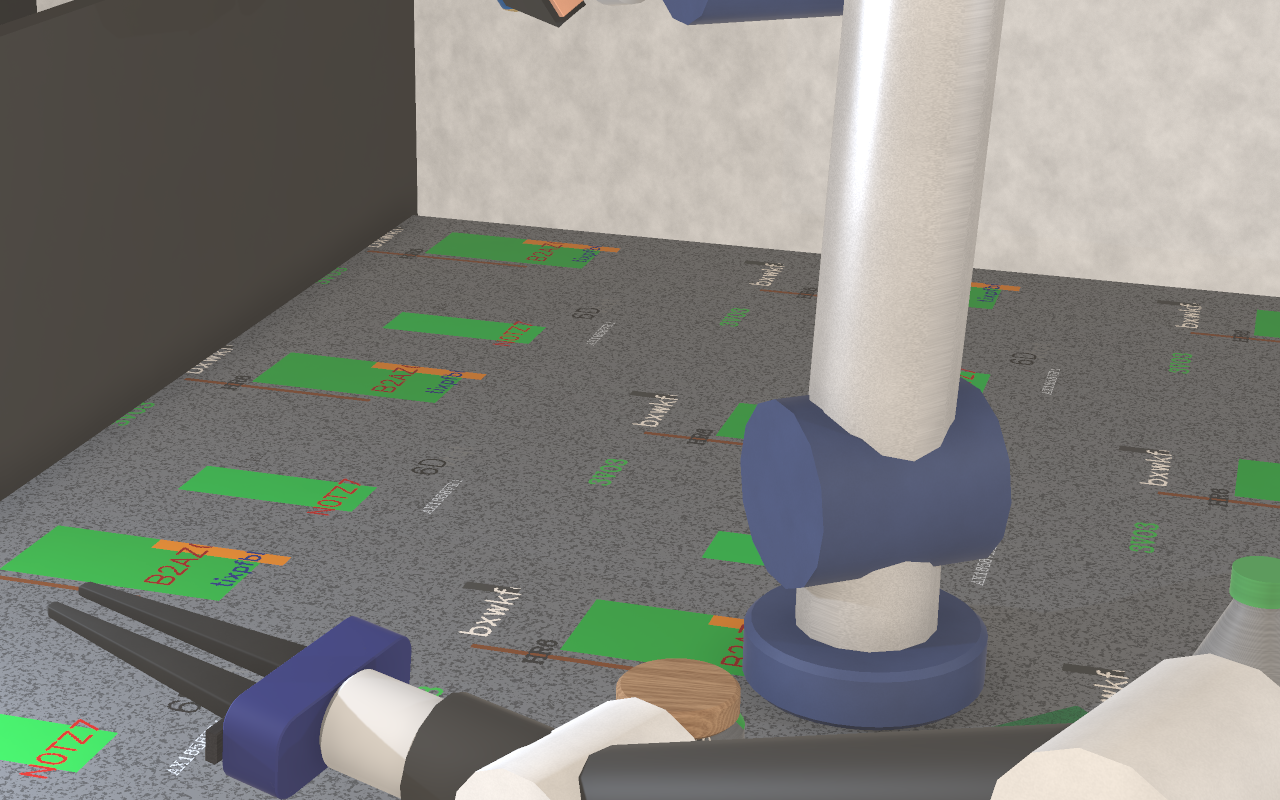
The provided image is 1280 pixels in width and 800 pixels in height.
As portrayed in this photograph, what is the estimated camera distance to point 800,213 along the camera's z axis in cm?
413.6

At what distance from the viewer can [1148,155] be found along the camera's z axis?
3.679 metres

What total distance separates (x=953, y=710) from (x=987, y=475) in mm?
133

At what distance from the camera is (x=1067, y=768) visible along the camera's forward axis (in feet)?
2.122

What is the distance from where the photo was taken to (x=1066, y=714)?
4.003 feet

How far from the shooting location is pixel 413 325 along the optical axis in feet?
6.240

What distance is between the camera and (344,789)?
3.897 ft

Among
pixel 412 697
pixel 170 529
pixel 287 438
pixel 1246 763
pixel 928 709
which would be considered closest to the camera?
pixel 1246 763

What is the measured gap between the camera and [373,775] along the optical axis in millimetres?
941

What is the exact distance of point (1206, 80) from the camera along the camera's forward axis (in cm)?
358.4

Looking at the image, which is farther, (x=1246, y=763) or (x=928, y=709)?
(x=928, y=709)

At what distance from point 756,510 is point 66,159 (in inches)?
22.94

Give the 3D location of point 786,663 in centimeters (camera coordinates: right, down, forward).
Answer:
(8.0, 14.4, 126.1)

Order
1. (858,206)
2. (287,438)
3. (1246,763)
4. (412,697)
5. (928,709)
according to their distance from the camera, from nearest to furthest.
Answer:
(1246,763) → (412,697) → (858,206) → (928,709) → (287,438)

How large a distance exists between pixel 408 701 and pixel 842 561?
0.351 m

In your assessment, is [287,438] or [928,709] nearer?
[928,709]

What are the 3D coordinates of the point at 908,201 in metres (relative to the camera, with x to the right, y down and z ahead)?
(0.135, -0.100, 1.164)

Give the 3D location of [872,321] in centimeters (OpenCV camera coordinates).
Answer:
(12.0, -4.1, 119.5)

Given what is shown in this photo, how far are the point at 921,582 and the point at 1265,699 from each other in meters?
0.586

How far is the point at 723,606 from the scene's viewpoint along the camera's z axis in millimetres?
1402

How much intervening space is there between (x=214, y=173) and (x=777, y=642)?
72.7cm

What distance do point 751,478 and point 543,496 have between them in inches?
11.83

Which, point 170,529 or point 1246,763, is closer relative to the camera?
point 1246,763
